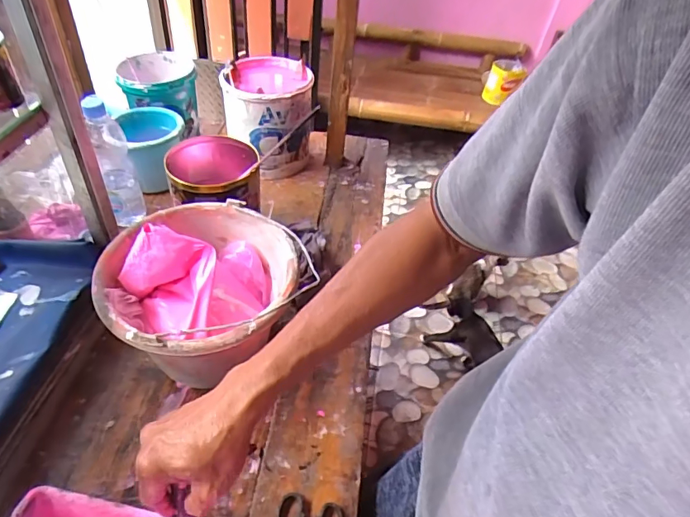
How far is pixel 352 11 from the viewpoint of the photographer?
32.48 inches

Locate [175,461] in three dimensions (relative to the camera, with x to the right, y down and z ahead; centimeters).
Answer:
(-12.2, 14.6, 32.6)

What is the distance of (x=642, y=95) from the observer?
228mm

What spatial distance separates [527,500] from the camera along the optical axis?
27.4 cm

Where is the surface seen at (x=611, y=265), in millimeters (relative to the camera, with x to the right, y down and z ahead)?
(121, 3, 226)

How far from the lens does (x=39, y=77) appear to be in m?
0.474

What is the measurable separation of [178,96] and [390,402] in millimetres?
1066

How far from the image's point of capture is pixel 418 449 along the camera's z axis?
0.511m

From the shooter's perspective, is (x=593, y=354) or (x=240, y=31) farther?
(x=240, y=31)

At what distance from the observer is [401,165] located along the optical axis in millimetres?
2459

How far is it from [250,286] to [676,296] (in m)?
0.522

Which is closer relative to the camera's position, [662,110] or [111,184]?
[662,110]

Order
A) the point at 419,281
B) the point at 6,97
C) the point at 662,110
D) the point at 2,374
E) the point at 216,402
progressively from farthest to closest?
the point at 2,374, the point at 6,97, the point at 419,281, the point at 216,402, the point at 662,110

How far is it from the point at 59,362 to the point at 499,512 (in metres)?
0.555

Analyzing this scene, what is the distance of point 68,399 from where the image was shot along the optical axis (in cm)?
57.9

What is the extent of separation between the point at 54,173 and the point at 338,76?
0.597 meters

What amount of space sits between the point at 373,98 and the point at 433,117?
0.291 meters

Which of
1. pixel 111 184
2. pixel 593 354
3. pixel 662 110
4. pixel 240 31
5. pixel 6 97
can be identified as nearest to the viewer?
pixel 662 110

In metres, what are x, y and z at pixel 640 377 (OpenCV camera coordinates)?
(0.137, 0.056, 0.231)

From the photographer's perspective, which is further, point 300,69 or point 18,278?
point 300,69

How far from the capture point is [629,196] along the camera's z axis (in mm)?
233

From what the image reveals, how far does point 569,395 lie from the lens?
26.3 cm

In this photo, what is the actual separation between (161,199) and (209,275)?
0.452 m
